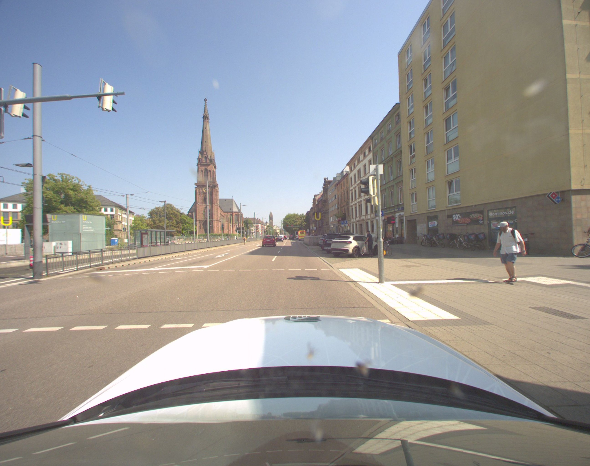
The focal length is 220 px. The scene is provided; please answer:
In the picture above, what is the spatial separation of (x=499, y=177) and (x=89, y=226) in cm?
3697

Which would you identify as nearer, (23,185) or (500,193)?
(500,193)

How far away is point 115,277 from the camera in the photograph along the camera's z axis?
347 inches

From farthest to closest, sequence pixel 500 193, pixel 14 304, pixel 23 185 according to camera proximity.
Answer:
pixel 23 185 → pixel 500 193 → pixel 14 304

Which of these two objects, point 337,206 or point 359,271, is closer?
point 359,271

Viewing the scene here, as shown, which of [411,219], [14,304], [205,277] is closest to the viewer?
[14,304]

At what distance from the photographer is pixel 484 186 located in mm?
15514

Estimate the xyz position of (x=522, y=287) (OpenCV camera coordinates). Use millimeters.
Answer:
(5980, 1471, 5912)

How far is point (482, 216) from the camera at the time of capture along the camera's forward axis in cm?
1582

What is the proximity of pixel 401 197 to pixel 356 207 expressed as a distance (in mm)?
18209

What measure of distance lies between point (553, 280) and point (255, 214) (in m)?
66.7

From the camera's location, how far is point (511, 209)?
13.8 meters

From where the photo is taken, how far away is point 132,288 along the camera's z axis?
6357 millimetres

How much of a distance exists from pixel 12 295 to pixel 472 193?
23787 millimetres

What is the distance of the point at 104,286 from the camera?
275 inches

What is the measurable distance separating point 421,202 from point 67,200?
96745mm

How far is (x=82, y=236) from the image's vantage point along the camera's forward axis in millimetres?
25287

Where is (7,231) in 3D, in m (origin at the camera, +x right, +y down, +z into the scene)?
(-48.57, -0.09, 36.77)

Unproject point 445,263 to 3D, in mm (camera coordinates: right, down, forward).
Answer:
(7104, 1511, 10740)

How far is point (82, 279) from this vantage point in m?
8.49

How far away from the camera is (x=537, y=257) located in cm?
1100

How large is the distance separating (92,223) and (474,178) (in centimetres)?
3655

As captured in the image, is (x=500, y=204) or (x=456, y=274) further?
(x=500, y=204)
